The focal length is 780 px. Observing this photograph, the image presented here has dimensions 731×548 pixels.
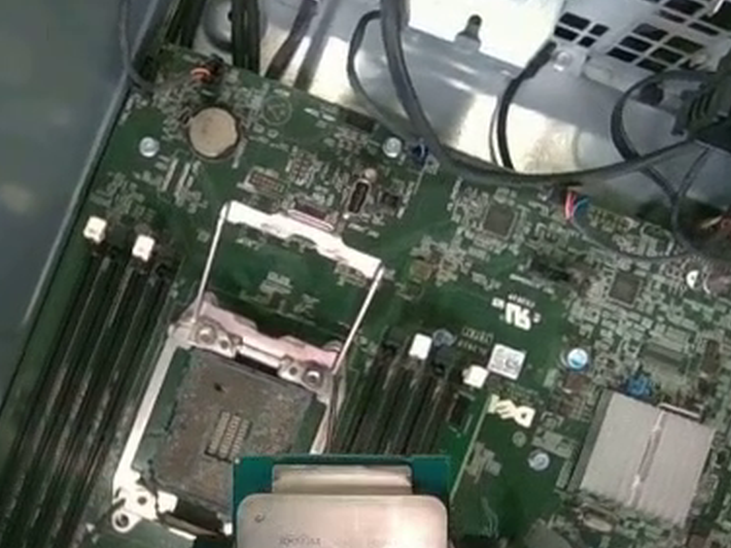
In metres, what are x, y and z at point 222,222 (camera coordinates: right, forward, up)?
(-0.059, 0.314, 0.021)

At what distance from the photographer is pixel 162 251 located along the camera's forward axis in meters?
0.299

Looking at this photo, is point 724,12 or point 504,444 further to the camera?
point 504,444

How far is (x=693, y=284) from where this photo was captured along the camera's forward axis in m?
0.329

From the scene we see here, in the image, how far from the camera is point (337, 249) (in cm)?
31.6

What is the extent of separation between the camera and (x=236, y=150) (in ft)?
1.038

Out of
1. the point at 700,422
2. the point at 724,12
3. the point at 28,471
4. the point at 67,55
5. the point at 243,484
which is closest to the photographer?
the point at 243,484

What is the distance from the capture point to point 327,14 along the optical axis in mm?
338

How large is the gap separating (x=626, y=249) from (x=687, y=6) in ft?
0.319

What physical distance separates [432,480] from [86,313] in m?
0.191

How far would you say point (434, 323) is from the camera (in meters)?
0.320

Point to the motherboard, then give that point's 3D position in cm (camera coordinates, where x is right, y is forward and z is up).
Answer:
(558, 319), at (7.8, 32.3, -1.9)

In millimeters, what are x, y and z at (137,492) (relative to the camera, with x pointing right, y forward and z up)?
(-91, 302, -88)

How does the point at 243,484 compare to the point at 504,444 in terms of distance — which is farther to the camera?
the point at 504,444

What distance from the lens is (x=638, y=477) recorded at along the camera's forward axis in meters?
0.312

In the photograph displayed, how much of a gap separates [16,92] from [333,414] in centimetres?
17.0

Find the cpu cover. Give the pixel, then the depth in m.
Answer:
(290,265), 0.316 m

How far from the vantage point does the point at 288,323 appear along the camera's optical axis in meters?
0.315

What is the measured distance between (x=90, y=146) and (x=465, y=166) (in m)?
0.151
